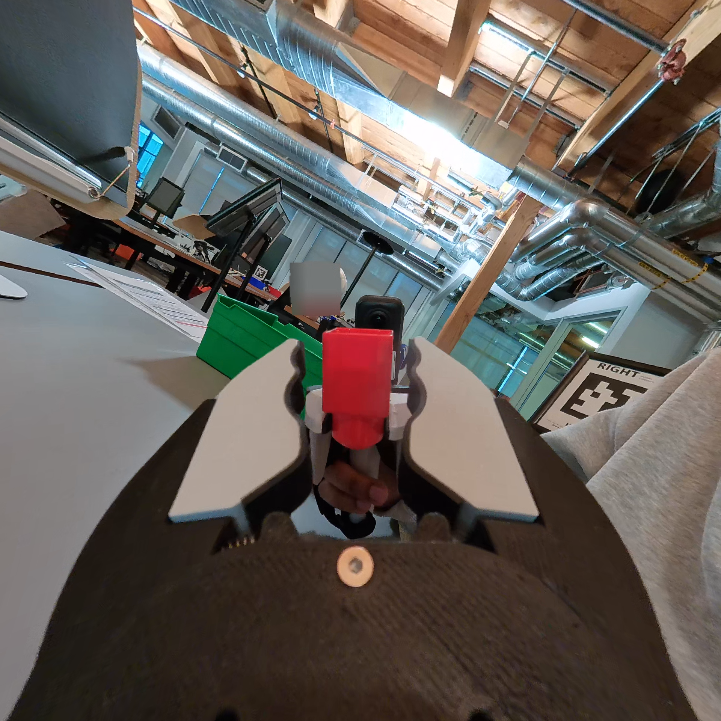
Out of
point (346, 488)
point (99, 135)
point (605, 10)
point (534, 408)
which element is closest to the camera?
point (346, 488)

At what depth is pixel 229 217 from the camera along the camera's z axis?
43.73 inches

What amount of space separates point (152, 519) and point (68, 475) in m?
0.175

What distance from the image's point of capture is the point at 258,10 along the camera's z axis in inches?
89.36

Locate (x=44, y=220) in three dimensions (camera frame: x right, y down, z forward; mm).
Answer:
(-2094, -924, 2005)

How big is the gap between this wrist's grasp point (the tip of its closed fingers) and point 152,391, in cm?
27.1

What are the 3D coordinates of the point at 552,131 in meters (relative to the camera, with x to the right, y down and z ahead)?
(1.788, -2.123, 2.811)

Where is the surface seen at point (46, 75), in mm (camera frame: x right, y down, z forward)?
(-286, -260, 276)

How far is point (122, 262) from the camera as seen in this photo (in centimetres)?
415.5

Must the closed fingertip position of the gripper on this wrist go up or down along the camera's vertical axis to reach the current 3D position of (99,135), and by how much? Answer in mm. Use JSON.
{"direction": "up", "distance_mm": 236}

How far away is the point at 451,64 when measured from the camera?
93.46 inches

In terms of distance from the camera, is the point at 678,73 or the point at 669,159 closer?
the point at 678,73

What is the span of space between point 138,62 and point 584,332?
473.8 centimetres

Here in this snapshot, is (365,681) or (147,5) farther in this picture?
(147,5)

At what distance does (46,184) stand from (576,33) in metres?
3.326

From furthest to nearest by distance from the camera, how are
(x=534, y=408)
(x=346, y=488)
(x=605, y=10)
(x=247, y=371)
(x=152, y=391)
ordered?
(x=534, y=408), (x=605, y=10), (x=152, y=391), (x=346, y=488), (x=247, y=371)

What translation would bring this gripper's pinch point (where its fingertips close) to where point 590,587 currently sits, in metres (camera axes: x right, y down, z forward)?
(0.040, 0.047, -0.094)

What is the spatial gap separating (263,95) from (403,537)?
6.588 metres

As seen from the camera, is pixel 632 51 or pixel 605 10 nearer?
pixel 605 10

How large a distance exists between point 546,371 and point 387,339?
4.886 m

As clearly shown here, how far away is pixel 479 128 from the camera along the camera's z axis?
93.65 inches

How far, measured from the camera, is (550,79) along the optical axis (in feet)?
8.047

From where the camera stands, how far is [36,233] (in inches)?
79.13

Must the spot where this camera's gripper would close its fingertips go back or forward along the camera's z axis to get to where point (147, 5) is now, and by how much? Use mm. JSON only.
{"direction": "forward", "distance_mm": 4150}

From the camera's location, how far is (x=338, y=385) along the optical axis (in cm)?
13.7

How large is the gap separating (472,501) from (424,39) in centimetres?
397.0

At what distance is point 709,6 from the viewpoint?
1441mm
